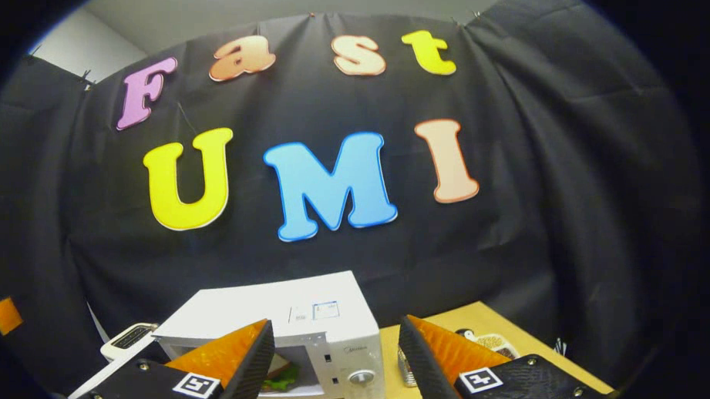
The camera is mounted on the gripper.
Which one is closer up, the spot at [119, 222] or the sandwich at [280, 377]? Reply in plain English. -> Looking at the spot at [119, 222] and the sandwich at [280, 377], the camera sits closer to the sandwich at [280, 377].
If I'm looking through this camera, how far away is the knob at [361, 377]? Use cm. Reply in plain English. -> The range from the camera to the knob at [361, 377] is 29.8 cm.
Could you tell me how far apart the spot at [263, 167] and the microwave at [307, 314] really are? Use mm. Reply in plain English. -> As the crow flies, the spot at [263, 167] to the microwave at [307, 314] is 461 mm.
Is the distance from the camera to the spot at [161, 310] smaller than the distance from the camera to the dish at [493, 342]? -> no
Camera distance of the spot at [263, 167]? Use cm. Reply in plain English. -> In this image, the depth of the spot at [263, 167] is roughly 64.8 cm.
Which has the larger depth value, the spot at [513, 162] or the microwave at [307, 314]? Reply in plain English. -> As for the spot at [513, 162] and the microwave at [307, 314], the farther away is the spot at [513, 162].
